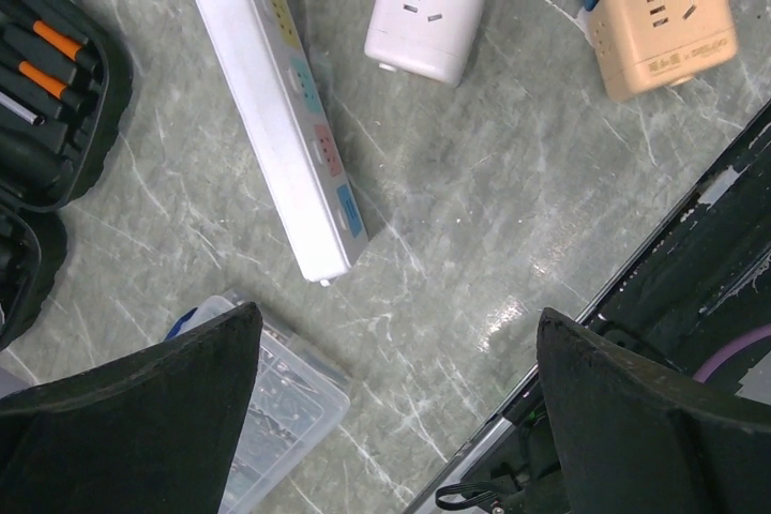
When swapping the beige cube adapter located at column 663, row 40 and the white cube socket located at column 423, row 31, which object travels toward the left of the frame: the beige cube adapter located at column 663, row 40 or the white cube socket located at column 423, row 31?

the beige cube adapter

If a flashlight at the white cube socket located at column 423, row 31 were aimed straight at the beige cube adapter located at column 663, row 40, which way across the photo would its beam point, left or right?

right

